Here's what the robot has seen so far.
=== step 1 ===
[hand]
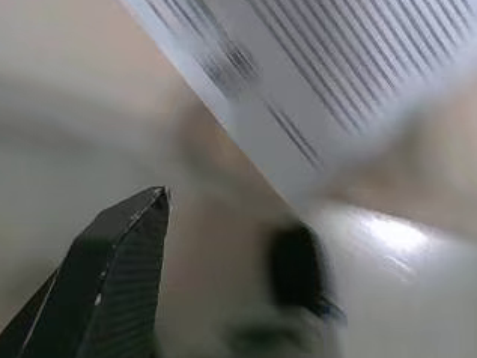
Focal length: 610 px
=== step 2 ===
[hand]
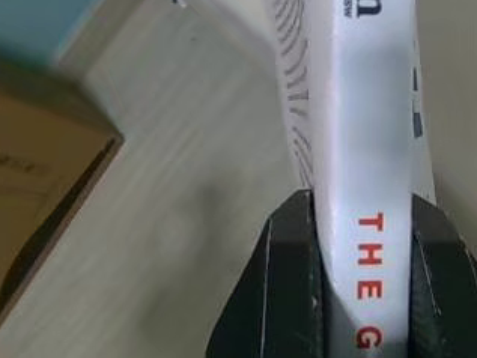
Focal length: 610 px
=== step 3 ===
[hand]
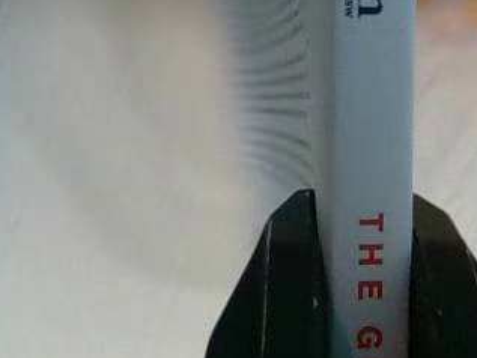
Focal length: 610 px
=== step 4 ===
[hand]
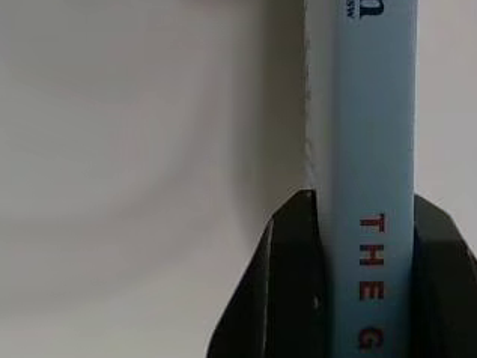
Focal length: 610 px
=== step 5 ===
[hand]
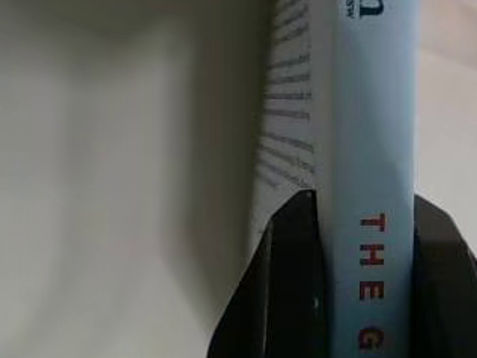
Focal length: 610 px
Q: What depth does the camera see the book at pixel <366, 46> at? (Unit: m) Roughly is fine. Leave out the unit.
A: 0.07
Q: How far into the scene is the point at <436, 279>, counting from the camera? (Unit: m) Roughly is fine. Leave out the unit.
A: 0.07
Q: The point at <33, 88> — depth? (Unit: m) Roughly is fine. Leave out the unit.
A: 0.17
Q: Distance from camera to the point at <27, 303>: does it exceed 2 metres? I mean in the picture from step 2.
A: No
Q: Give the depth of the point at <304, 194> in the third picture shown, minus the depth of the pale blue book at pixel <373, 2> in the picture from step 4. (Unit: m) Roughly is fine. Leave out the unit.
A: 0.02
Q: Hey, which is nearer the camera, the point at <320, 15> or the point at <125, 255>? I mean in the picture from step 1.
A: point at <125, 255>
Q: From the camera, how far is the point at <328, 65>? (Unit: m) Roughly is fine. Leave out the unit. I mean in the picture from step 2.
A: 0.07
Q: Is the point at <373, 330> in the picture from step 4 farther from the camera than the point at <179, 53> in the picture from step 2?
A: No
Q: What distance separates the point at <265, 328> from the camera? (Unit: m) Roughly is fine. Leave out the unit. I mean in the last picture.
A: 0.07
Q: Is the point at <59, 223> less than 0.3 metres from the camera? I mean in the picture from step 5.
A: Yes
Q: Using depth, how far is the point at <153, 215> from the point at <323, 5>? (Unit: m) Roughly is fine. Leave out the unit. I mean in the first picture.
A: 0.11
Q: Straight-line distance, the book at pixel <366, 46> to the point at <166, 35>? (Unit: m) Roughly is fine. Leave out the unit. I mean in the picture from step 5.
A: 0.11
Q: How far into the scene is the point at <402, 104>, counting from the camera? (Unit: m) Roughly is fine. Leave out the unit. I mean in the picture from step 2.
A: 0.07
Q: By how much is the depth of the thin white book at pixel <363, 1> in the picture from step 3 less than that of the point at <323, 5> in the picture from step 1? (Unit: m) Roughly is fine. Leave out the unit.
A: 0.12
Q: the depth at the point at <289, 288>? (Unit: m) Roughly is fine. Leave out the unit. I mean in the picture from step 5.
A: 0.08
